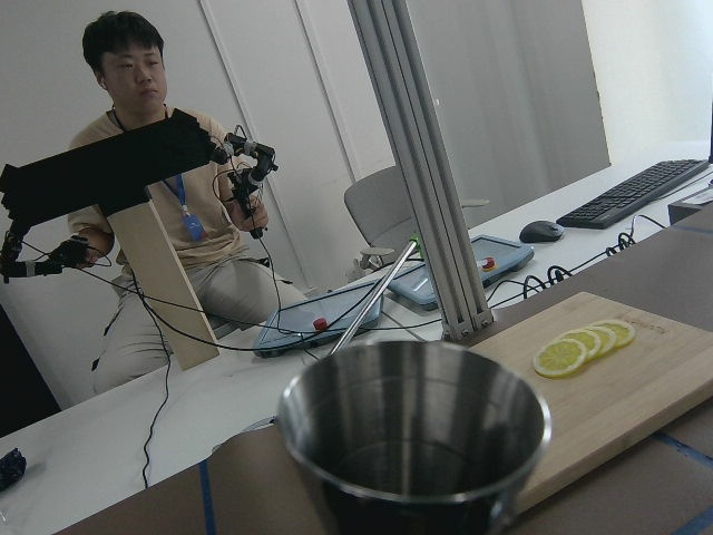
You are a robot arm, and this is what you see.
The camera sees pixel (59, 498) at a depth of 2.9 feet.
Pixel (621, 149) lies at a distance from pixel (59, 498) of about 8.2 feet.
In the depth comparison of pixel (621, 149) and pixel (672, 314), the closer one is pixel (672, 314).
